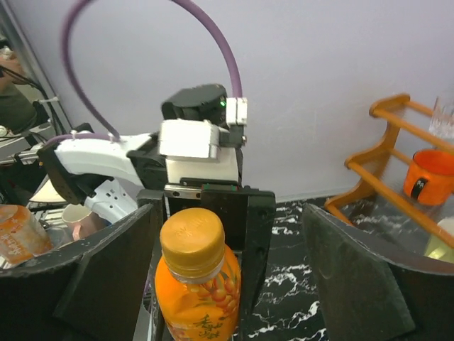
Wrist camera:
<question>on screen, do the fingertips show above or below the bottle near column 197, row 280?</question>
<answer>Above</answer>
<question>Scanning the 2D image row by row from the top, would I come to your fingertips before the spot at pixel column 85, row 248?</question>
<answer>Yes</answer>
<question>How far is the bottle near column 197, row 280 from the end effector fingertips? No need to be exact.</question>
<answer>5 cm</answer>
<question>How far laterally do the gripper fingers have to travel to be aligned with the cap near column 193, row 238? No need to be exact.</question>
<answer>Left: 2 cm</answer>
